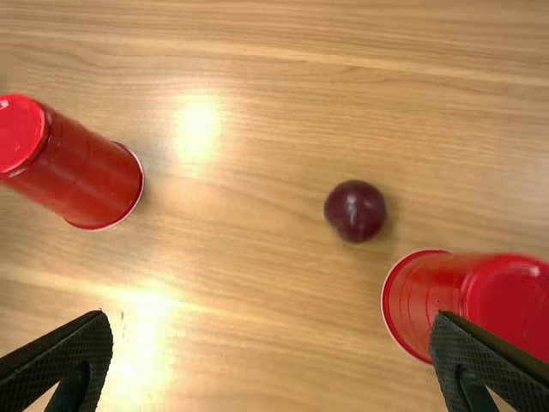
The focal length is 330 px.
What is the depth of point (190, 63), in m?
0.36
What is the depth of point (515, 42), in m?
0.33
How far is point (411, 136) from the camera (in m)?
0.32
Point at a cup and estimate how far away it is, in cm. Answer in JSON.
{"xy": [84, 176], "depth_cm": 26.6}
